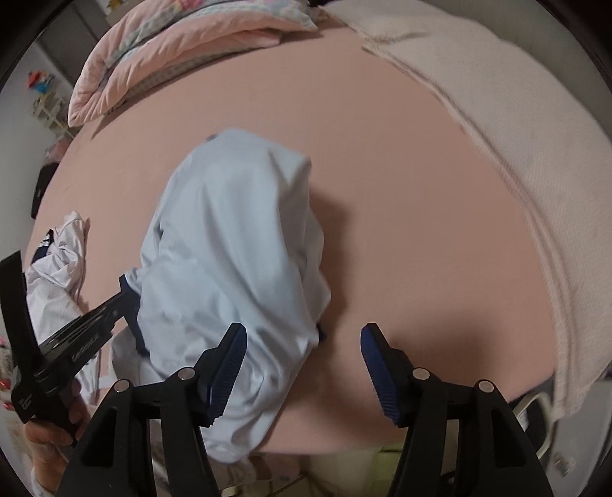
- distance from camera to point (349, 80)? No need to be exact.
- roughly 0.30m
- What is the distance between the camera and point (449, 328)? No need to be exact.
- roughly 0.17m
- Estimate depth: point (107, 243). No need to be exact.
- roughly 0.31m
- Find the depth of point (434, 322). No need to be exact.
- roughly 0.18m
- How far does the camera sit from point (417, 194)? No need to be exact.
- roughly 0.21m
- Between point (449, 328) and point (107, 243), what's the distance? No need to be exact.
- roughly 0.50m
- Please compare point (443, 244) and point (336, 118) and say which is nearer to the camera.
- point (443, 244)
